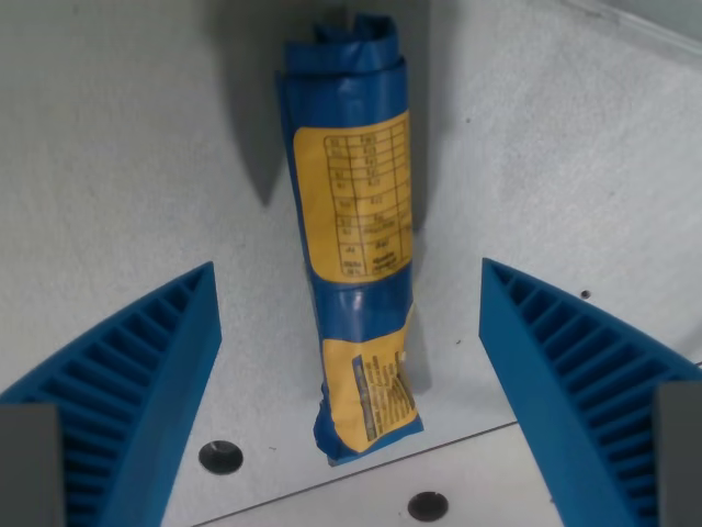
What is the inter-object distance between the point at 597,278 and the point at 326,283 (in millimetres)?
104

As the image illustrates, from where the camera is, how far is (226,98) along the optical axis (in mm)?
211

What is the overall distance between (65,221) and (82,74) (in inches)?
2.01

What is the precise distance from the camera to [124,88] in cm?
20.8

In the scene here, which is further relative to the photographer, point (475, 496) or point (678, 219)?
point (475, 496)

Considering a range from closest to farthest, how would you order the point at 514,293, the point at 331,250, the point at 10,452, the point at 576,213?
1. the point at 10,452
2. the point at 514,293
3. the point at 331,250
4. the point at 576,213

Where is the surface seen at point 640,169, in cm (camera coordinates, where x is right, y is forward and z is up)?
(9.7, 22.6, 3.4)

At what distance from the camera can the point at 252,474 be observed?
284 mm

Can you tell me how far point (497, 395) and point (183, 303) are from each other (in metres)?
0.168

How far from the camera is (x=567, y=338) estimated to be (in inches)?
4.69

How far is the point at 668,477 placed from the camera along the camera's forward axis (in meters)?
0.089

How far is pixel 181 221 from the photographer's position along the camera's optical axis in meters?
0.229

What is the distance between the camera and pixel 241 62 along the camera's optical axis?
0.206 metres

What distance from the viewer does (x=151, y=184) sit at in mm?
223

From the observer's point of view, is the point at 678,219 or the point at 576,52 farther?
the point at 678,219

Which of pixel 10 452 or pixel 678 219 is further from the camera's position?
pixel 678 219

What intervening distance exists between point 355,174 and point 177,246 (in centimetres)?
8.0

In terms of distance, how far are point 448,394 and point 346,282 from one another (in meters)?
0.086

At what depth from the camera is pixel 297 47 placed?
0.604 feet

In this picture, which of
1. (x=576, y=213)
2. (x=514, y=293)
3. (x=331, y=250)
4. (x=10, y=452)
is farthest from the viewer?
(x=576, y=213)

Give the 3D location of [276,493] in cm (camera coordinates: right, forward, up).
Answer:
(-3.4, 28.9, -9.7)

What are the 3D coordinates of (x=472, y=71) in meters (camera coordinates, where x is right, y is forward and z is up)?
(0.037, 0.209, 0.062)
